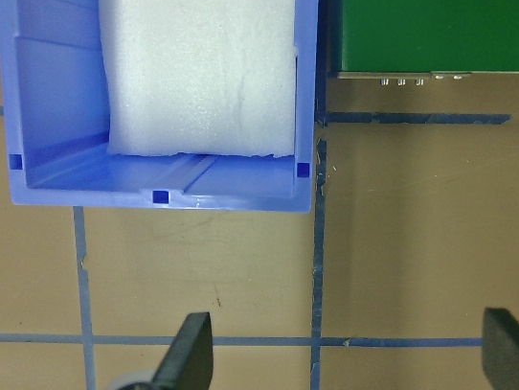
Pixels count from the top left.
| jaw tip to the foam distance | 31.0 centimeters |
